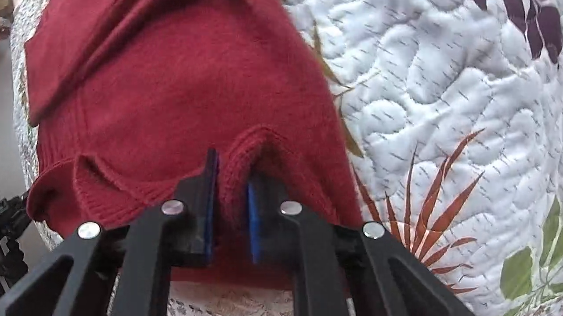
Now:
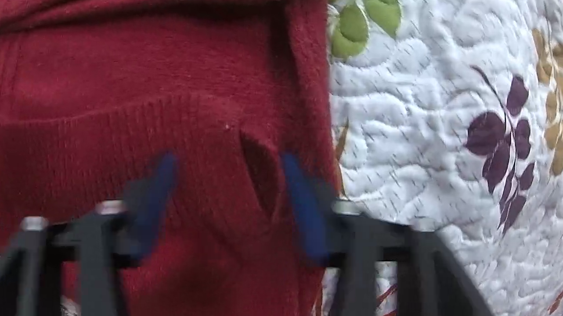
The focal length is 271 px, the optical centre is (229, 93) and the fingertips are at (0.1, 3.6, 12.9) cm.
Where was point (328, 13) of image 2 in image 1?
out of view
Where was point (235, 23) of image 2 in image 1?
out of view
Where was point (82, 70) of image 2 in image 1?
[124, 86]
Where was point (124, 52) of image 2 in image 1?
[143, 58]
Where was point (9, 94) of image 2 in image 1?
[86, 134]
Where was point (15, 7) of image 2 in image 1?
[65, 70]
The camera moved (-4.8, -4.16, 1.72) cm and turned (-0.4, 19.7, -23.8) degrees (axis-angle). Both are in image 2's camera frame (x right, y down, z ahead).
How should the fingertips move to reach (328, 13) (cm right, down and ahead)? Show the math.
In image 1: out of view, so can't triangulate
Depth ≈ 13.4 cm
Right of the camera ≈ 5.3 cm
Down from the camera ≈ -4.3 cm
From the fingertips = (right, down, depth) − fingertips = (5.3, -4.3, 13.4) − (0.1, 3.6, 12.9) = (5.2, -7.9, 0.5) cm
Is that point where the fingertips would close? no
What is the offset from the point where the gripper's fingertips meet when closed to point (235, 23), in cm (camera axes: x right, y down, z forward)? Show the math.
In image 1: out of view, so can't triangulate
Depth ≈ 13.4 cm
Right of the camera = (x − centre x) × depth / focal length = (235 − 229) × 13.4 / 271 = 0.3 cm
Down from the camera = (y − centre y) × depth / focal length = (23 − 93) × 13.4 / 271 = -3.5 cm
From the fingertips = (right, down, depth) − fingertips = (0.3, -3.5, 13.4) − (0.1, 3.6, 12.9) = (0.2, -7.1, 0.5) cm
Is that point where the fingertips would close? no
